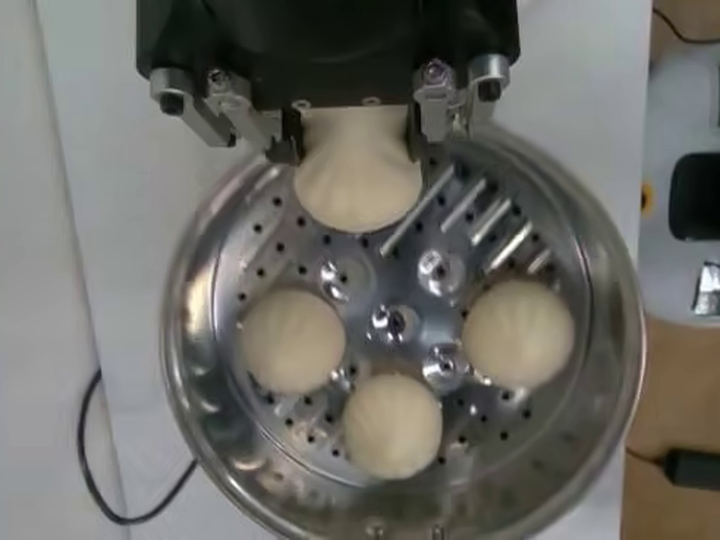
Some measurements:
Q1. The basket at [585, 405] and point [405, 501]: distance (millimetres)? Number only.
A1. 155

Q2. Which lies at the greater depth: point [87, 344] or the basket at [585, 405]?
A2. point [87, 344]

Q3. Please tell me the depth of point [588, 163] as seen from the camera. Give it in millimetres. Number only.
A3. 465

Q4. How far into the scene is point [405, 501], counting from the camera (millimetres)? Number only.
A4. 377

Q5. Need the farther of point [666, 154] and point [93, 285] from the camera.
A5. point [666, 154]

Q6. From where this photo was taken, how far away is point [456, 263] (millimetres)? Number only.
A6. 349

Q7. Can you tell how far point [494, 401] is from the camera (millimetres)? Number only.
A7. 370

